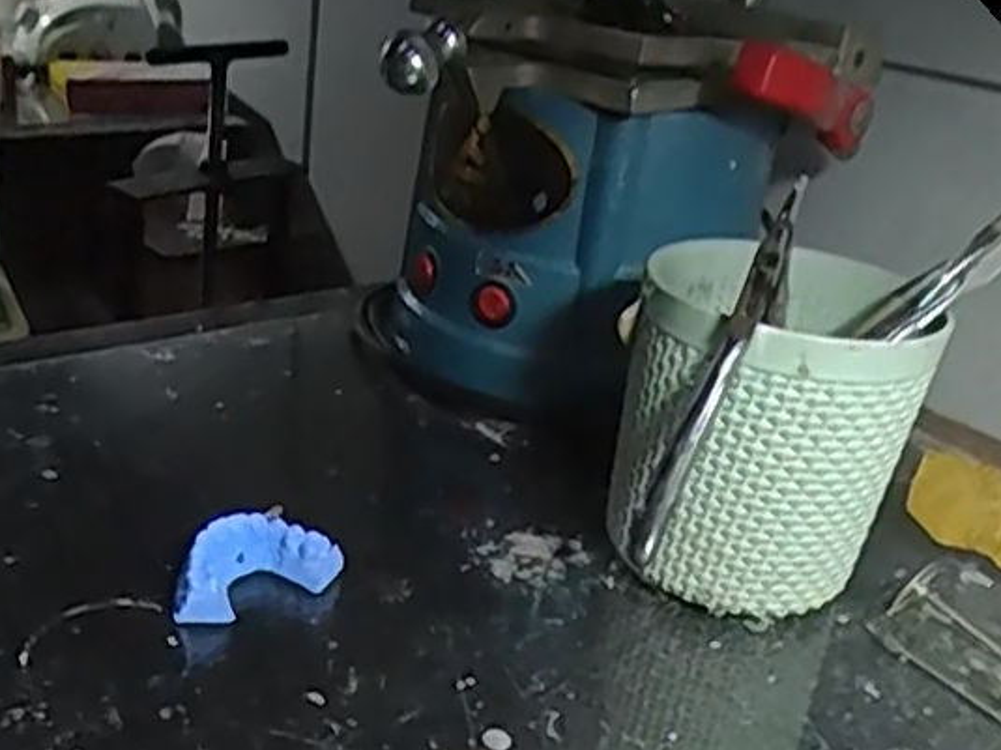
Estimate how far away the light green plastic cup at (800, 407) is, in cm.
39.0
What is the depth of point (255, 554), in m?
0.369
